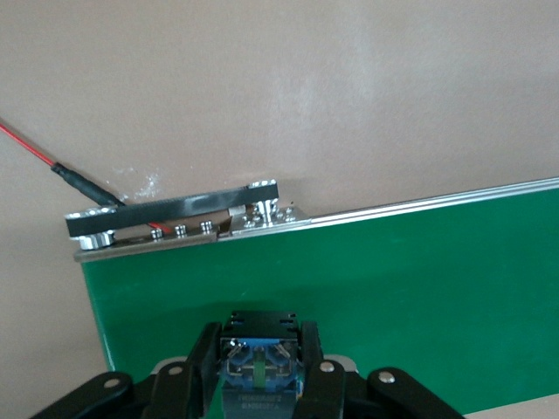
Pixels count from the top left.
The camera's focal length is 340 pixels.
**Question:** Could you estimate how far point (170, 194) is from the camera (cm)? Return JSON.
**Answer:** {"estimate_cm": 25.3}

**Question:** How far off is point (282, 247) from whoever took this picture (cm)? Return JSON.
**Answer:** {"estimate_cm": 19.6}

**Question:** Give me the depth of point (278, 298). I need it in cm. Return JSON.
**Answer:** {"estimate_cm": 20.1}

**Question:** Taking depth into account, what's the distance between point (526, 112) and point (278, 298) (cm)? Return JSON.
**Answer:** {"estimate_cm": 25.8}

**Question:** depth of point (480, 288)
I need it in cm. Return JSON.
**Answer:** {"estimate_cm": 21.6}

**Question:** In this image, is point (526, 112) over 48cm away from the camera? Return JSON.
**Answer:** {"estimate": false}

